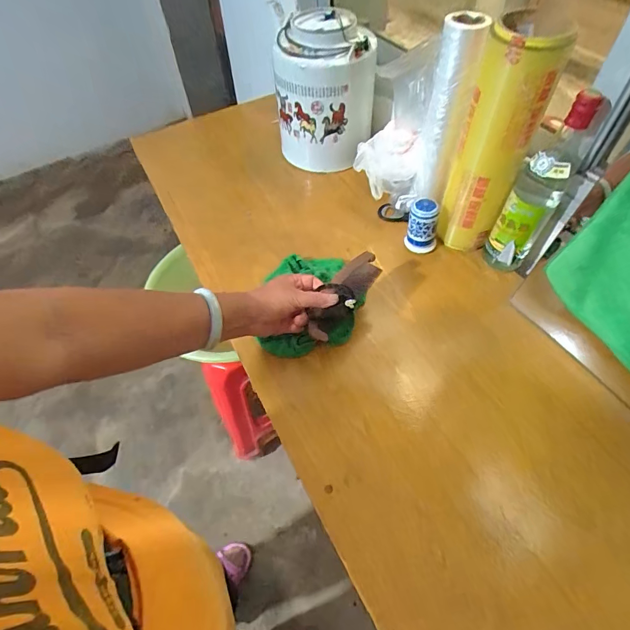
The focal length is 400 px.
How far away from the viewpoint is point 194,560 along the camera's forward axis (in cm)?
35.1

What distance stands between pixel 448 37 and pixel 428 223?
23.4 cm

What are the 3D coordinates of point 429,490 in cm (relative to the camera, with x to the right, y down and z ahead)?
(13.3, 20.4, 46.0)

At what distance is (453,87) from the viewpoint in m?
0.516

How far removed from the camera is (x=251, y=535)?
1.227 metres

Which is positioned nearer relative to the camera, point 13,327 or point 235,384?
point 13,327

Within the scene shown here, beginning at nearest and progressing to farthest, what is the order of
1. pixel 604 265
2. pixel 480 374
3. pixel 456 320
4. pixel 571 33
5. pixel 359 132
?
pixel 571 33 < pixel 604 265 < pixel 480 374 < pixel 456 320 < pixel 359 132

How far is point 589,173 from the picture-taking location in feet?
1.693

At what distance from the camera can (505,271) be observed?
629 millimetres

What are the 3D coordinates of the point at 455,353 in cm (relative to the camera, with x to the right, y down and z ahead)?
(19.6, 5.4, 55.6)

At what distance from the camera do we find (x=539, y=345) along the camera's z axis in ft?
1.767

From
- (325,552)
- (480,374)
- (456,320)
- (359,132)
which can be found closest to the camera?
(480,374)

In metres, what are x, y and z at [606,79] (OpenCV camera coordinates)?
(0.322, -0.261, 0.439)

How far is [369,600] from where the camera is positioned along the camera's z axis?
41.0cm

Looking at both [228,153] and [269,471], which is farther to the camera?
[269,471]

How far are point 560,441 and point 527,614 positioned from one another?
7.47 inches

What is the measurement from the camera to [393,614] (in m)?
0.400

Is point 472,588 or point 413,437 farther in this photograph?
point 413,437

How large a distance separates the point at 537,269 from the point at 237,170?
66.0cm

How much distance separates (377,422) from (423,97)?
0.449 meters

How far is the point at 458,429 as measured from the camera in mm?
489

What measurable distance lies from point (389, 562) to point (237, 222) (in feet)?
1.957

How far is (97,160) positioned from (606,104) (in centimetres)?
222.7
